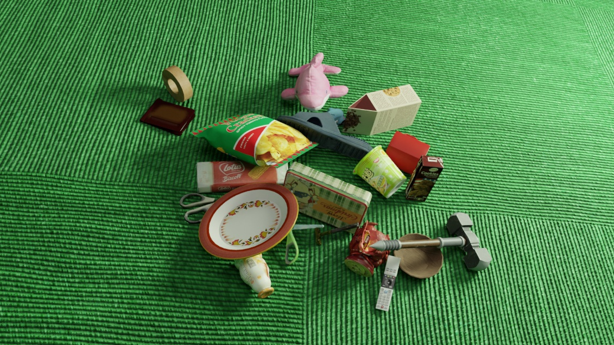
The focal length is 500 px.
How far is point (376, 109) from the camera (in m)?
1.328
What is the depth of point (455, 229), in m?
1.099
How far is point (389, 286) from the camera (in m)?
1.101
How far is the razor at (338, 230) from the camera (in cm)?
115.2
